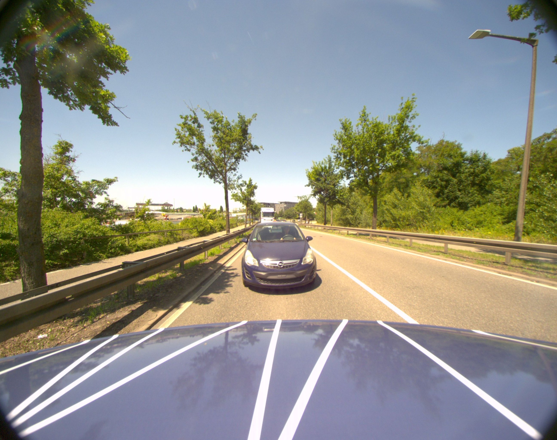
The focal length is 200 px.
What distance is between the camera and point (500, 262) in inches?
262

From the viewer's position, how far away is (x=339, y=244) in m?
12.4

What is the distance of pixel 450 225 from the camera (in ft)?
62.2

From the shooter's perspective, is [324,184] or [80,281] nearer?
[80,281]

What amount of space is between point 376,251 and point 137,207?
20.8m

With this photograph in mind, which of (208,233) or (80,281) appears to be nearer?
(80,281)

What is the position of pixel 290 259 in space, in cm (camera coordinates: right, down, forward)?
(24, 79, 417)

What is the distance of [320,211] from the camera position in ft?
154

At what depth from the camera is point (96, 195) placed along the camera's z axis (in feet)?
31.2

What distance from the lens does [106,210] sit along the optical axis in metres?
10.2

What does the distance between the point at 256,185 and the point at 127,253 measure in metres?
18.8

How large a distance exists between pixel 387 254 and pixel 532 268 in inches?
155

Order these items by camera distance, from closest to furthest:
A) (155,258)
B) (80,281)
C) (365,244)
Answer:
(80,281) < (155,258) < (365,244)

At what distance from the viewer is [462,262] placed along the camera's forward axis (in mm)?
6674

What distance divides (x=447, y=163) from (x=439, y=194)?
158 inches

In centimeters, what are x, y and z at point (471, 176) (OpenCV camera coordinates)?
(2303, -547, 2343)

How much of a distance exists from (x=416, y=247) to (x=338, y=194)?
608 inches

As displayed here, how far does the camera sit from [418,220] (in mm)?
18820

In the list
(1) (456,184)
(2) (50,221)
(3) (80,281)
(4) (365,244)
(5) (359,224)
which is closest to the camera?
(3) (80,281)

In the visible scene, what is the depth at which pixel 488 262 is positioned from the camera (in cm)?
650

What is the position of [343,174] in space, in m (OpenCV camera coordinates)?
(5.29, -3.94, 16.22)

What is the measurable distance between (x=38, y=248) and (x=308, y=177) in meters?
24.9

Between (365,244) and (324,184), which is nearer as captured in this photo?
(365,244)
